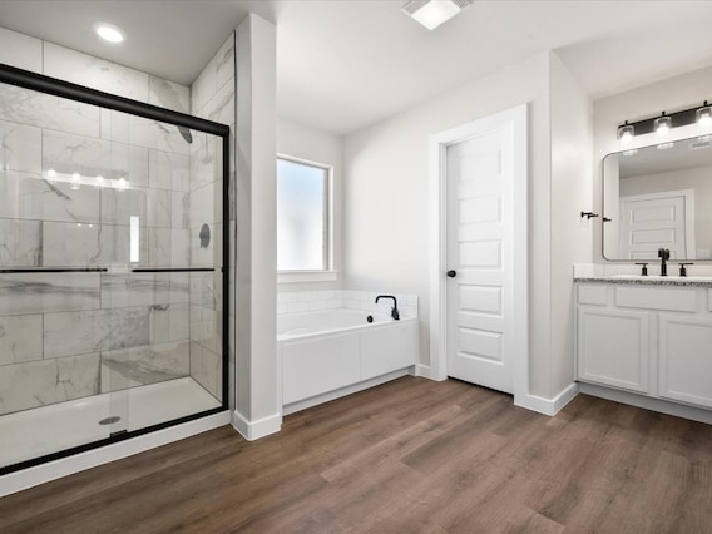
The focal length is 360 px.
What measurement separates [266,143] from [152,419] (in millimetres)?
1803

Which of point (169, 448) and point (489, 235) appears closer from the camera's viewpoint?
point (169, 448)

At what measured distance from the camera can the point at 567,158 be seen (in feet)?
9.29

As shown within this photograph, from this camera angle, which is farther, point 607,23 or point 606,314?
point 606,314

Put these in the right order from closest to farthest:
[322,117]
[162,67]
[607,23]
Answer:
[607,23] < [162,67] < [322,117]

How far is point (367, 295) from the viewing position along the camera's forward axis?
3.90m

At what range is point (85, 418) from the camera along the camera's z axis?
205 centimetres

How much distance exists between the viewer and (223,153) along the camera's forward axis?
7.91ft

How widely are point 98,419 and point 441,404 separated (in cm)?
224

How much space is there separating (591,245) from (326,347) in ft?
8.25

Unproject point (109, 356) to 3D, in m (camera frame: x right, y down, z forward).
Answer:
(-1.56, 0.57, 2.25)

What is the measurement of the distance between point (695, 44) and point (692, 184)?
998 mm

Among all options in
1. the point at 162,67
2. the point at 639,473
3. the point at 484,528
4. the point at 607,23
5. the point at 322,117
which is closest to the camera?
the point at 484,528

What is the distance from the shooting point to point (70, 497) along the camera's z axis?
1.61m

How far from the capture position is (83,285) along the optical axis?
83.2 inches

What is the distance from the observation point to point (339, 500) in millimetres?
1618

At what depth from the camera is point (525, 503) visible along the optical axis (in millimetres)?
1628

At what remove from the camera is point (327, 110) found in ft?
11.6

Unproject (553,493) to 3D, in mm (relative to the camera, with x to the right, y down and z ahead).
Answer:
(913, 1049, 1705)

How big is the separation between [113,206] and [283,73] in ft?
5.37

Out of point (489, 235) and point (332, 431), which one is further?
point (489, 235)

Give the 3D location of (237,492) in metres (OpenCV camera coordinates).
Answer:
(-0.55, 1.04, 1.66)

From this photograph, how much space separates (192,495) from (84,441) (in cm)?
74
